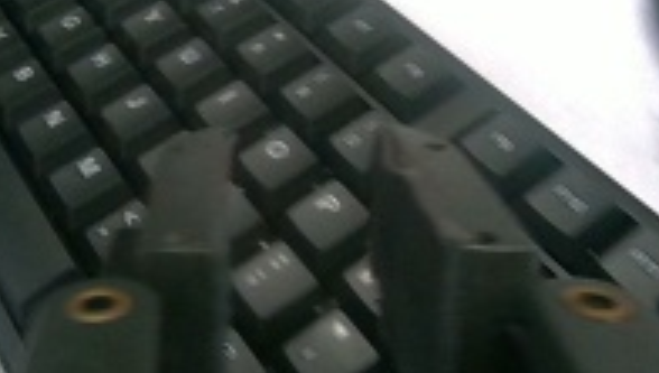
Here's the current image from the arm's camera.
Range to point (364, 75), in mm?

182 mm.

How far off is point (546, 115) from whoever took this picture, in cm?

20.2 cm.

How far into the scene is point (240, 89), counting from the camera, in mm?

177 mm.

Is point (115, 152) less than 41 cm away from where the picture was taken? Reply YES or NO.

YES.

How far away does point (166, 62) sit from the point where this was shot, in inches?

7.2 in.

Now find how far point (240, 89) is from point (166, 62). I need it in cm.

2.2 cm.

